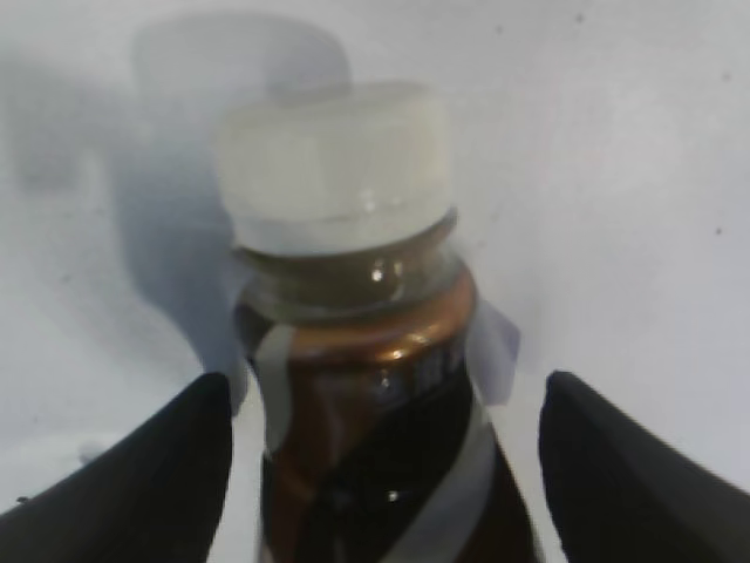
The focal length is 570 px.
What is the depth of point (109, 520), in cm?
7.1
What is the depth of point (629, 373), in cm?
13.1
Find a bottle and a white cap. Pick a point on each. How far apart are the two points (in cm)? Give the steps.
Bottle: at (387, 468), depth: about 7.8 cm
White cap: at (329, 170), depth: about 6.7 cm
Offset across the image: about 3.9 cm
Depth offset = 7.8 - 6.7 = 1.1 cm
Distance = sqrt(offset across the image^2 + depth offset^2) = sqrt(3.9^2 + 1.1^2) = 4.1 cm
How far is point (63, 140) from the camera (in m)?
0.098
